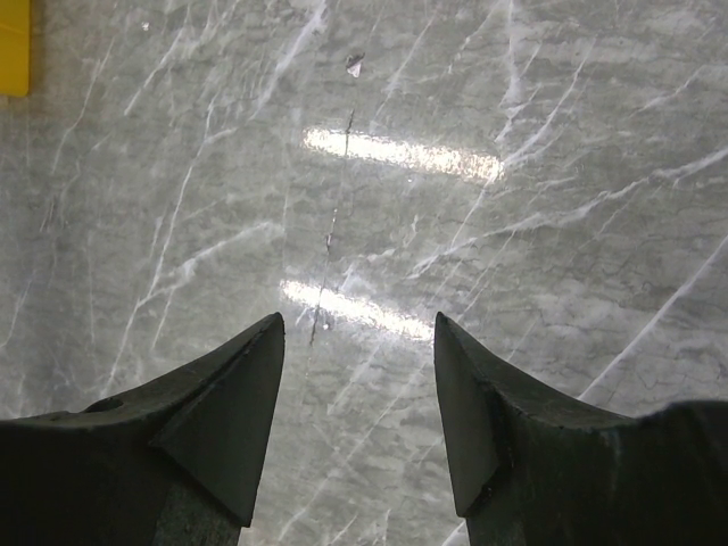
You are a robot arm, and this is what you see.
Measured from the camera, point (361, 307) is 280 mm away.
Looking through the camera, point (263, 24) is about 285 mm away.
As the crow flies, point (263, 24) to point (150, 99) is 109 mm.
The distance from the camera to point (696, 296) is 210 mm.
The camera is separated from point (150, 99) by 330 mm.
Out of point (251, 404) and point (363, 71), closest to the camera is point (251, 404).
